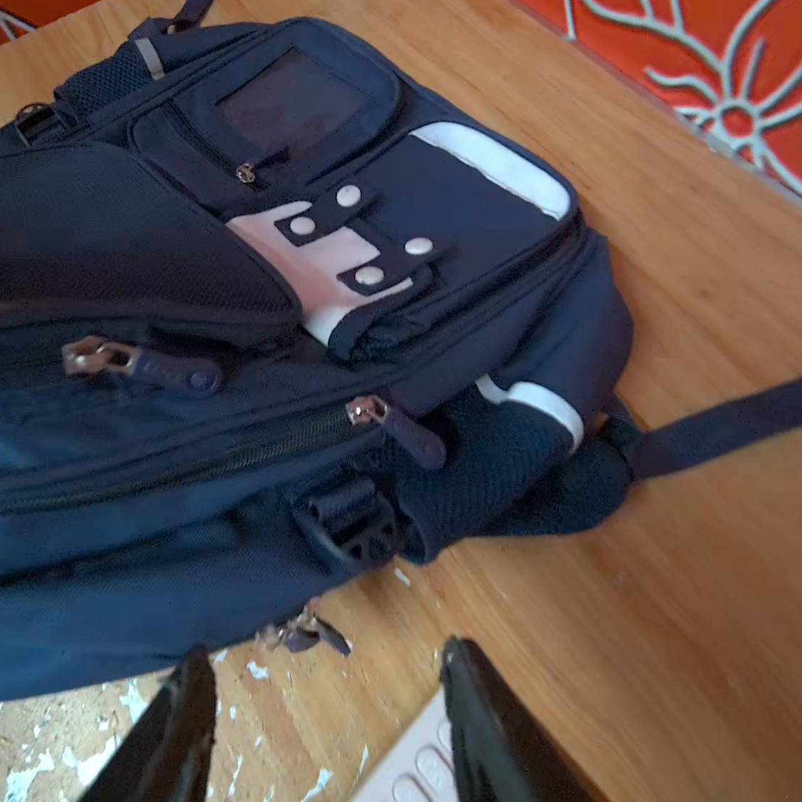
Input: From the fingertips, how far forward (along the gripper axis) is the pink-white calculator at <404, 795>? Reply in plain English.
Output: 4.6 centimetres from the fingertips.
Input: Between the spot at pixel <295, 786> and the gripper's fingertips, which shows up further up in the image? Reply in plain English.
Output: In the image, the gripper's fingertips appear further up.
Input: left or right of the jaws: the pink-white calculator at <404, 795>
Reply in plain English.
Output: The pink-white calculator at <404, 795>? right.
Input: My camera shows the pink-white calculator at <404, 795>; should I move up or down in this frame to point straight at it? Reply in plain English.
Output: Shift down, then it points at the pink-white calculator at <404, 795>.
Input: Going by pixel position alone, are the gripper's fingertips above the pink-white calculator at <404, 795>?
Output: Yes.
